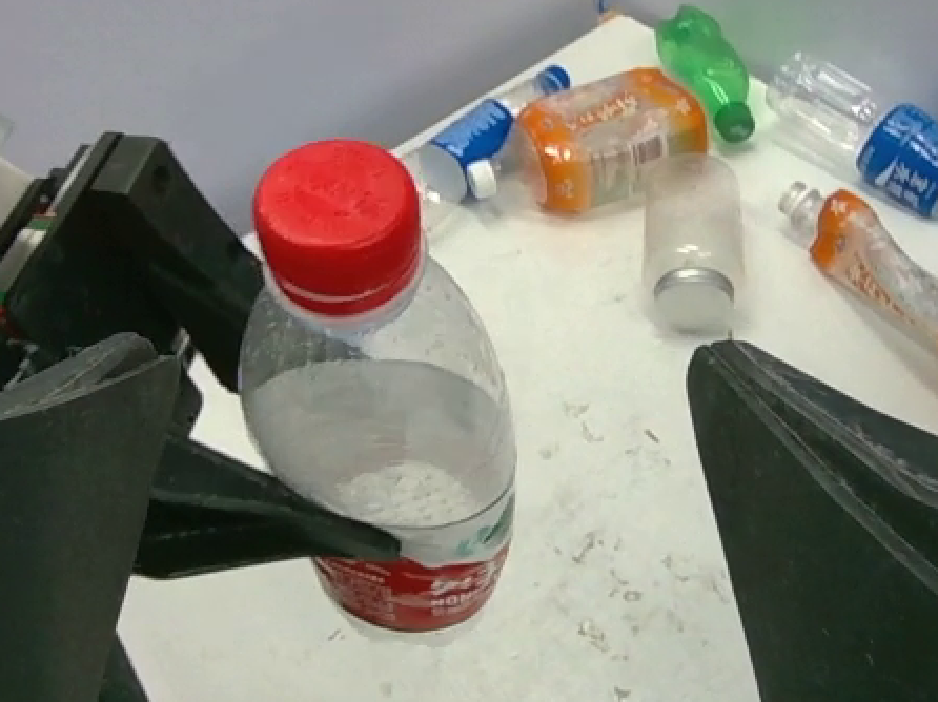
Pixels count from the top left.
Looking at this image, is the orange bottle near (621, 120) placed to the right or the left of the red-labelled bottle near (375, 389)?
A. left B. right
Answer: B. right
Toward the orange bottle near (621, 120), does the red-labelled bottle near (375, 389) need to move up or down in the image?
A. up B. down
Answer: A. up
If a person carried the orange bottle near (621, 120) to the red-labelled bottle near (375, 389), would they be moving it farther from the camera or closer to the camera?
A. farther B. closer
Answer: B. closer
